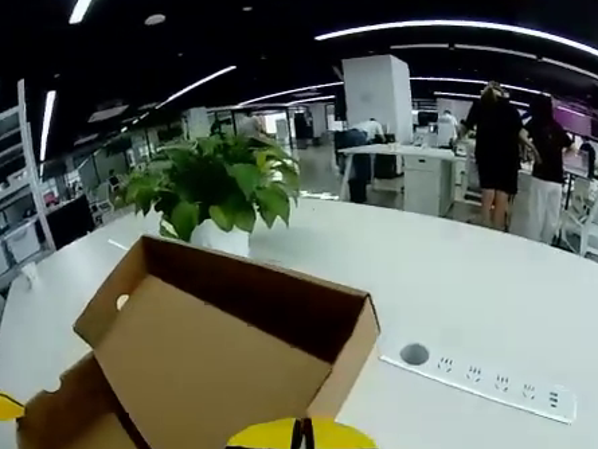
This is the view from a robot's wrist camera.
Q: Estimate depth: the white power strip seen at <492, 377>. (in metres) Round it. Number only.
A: 0.26
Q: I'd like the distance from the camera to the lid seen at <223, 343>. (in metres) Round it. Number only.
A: 0.20
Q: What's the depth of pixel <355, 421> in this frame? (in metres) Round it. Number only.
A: 0.25
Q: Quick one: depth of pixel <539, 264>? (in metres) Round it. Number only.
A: 0.51
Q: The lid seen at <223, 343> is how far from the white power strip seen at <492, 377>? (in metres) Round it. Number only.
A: 0.33
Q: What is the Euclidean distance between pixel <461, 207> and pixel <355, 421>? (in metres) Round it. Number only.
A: 3.28
